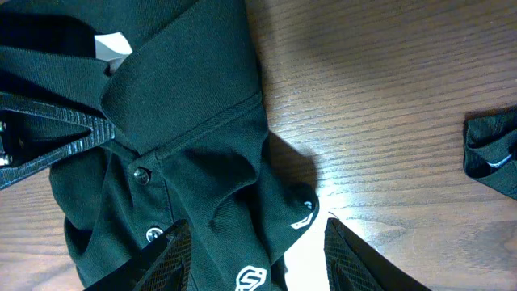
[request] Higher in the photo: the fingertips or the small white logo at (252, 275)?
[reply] the fingertips
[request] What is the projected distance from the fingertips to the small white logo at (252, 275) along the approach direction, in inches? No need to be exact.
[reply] 2 in
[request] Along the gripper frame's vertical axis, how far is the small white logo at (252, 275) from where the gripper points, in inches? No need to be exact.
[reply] down 3 in
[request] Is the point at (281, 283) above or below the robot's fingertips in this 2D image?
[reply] below
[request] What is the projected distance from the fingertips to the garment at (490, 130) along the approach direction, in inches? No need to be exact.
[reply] 3 in
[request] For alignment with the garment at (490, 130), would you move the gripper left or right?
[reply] right
